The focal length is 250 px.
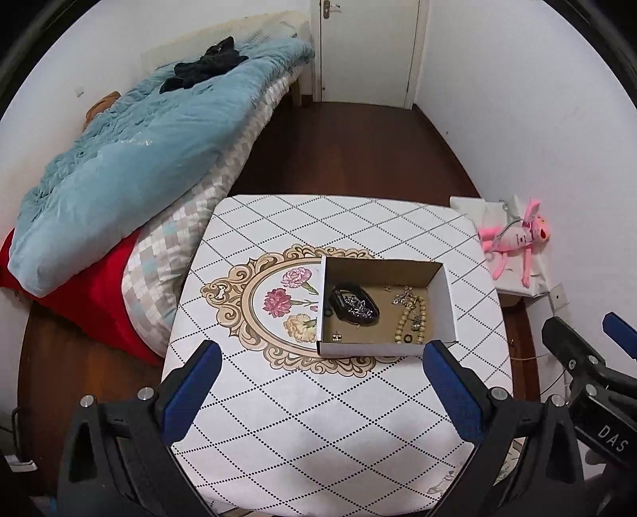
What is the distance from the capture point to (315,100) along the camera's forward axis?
1797mm

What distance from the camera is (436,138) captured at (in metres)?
1.446

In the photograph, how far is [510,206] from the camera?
74.6 centimetres

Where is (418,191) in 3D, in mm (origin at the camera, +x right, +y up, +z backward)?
(501, 406, -1145)

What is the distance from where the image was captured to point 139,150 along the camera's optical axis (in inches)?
13.47

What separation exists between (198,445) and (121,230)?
14.96 inches

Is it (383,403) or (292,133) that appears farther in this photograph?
(292,133)

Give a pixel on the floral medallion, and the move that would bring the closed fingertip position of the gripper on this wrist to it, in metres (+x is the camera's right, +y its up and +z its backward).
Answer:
(279,306), offset (-0.062, -0.020, -0.225)

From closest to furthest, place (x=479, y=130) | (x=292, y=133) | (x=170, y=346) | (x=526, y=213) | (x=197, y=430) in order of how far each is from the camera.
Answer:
(x=197, y=430) < (x=170, y=346) < (x=526, y=213) < (x=479, y=130) < (x=292, y=133)

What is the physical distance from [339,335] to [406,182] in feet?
3.612

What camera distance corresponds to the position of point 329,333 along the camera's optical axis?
33.2 cm

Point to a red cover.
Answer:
(88, 294)

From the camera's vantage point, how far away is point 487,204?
790mm

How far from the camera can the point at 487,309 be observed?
13.64 inches

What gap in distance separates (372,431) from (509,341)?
2.640 ft

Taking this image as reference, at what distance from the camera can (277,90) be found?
93.8cm

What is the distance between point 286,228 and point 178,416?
39.2 cm

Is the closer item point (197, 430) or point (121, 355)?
point (197, 430)

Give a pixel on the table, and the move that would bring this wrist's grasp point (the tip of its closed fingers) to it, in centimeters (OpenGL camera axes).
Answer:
(319, 418), offset (-0.2, -15.5, -14.1)

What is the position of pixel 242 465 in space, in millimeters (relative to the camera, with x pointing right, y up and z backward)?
(-103, -256, -230)
